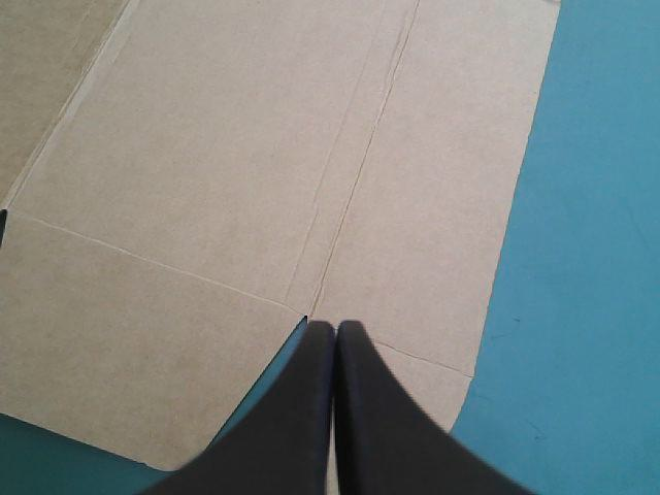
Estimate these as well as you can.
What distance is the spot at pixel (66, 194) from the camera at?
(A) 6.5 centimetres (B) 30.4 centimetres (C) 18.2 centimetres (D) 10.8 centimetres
B
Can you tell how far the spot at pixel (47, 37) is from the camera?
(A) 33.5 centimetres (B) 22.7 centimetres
A
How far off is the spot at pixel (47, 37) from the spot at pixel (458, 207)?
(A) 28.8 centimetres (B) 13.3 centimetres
A
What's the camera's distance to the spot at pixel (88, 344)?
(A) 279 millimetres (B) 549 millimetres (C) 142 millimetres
A
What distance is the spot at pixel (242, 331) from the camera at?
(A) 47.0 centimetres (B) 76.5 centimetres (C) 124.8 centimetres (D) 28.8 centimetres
D
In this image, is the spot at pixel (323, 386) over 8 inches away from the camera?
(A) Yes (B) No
B
